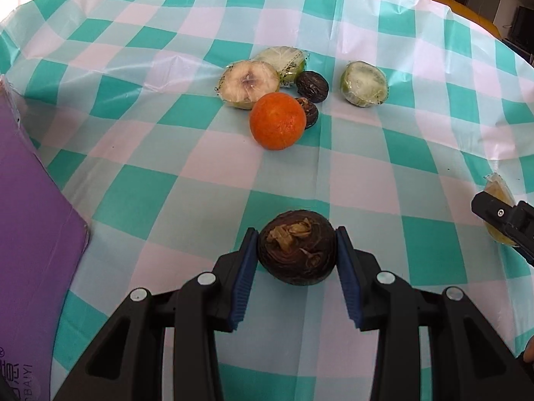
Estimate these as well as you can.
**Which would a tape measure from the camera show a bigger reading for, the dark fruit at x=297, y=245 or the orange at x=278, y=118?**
the orange

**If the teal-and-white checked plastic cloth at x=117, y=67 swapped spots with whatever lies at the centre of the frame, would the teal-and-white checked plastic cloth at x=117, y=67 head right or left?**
right

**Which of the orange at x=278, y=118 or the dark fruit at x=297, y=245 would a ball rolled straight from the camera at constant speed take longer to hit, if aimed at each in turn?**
the orange

